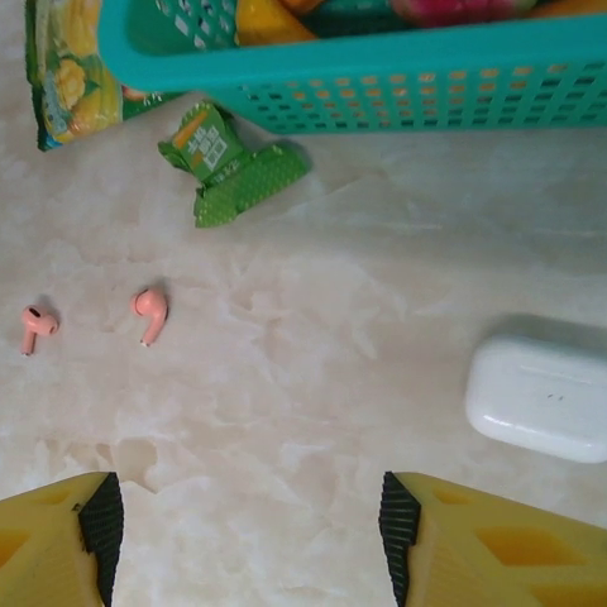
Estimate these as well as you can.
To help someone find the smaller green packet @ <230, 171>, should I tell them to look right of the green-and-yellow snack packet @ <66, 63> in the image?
yes
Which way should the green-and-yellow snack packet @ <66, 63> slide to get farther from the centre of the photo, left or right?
left
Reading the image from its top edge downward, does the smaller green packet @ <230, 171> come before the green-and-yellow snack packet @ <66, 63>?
no
